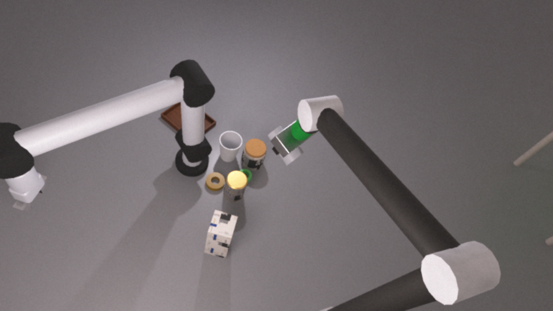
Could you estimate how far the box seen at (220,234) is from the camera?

~1.23 m.

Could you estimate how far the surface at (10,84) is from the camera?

~1.57 m.

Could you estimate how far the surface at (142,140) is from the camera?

~1.56 m.

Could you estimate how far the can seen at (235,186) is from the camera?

~1.41 m.

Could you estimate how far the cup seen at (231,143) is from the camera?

~1.59 m.

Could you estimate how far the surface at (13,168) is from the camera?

~0.98 m.

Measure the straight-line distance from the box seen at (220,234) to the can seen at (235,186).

~0.22 m.

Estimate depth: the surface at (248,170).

~1.56 m.

